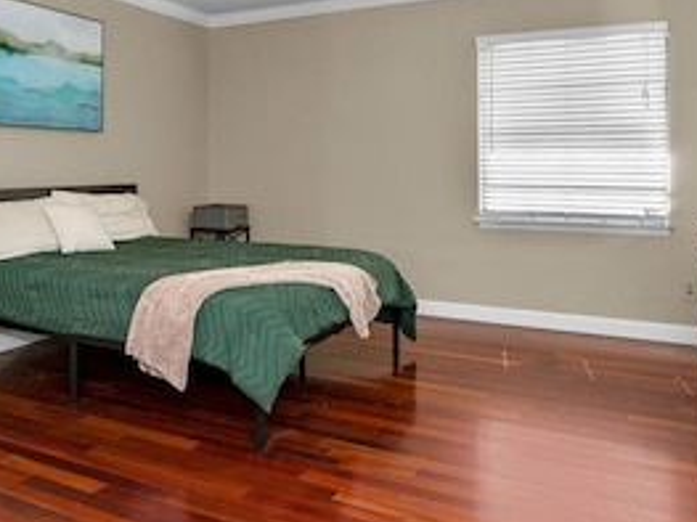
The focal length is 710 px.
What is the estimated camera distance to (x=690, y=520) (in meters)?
2.71

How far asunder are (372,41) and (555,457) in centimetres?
368

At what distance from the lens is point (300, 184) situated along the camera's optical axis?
20.1ft

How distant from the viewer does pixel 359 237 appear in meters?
5.95

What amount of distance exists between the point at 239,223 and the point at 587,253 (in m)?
2.77

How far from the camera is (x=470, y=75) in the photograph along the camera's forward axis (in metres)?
5.41

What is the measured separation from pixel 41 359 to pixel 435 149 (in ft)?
10.7

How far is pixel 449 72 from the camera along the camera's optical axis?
5.47 meters

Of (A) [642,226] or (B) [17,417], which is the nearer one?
(B) [17,417]

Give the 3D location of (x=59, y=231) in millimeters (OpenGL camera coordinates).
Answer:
(-1834, 190, -4295)

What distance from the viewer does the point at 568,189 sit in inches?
206

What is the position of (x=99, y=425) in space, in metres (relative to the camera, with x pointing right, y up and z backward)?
(-1.19, -0.76, -3.35)

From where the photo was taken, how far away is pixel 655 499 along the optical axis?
2858 mm

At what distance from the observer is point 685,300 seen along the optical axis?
5049mm

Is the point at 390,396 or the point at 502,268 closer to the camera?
the point at 390,396

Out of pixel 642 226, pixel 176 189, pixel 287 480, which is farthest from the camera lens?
pixel 176 189

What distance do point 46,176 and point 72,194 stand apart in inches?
9.5

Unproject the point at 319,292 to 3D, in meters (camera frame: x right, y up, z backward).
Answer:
(-0.17, -0.14, -3.57)

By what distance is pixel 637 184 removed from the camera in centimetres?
505

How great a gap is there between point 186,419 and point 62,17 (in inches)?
121

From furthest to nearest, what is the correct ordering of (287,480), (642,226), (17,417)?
(642,226) > (17,417) > (287,480)

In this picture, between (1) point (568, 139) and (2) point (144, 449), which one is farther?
(1) point (568, 139)

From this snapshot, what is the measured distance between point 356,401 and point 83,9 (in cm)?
345
